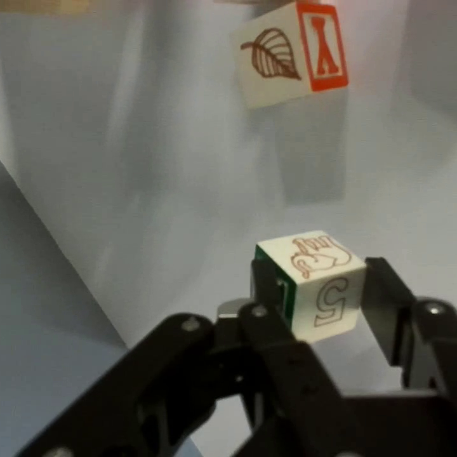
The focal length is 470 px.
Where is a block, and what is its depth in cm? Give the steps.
Location: (320, 270)
Opposite edges: (297, 235), (344, 332)
Span in pixels = √((344 − 297)² + (332 − 235)²) = 108 px
Actual span ≈ 3.8 cm
Depth = focal length × actual span / span in pixels = 470 × 3.8 / 108 = 16.5 cm
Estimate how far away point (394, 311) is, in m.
0.136
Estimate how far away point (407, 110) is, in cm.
17.7
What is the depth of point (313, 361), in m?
0.098
